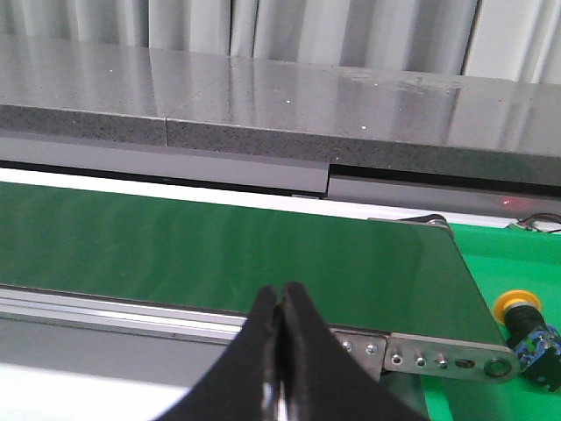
> Going by depth from the camera, is the spot at pixel [36, 291] the nearer one relative to the spot at pixel [492, 164]? Write 1 for yes and 0 for no.
1
> Compare the depth of the spot at pixel [124, 314] and the spot at pixel [468, 159]. Which is farther?
the spot at pixel [468, 159]
> How far is the spot at pixel [345, 295] from where the picture was taken?
30.3 cm
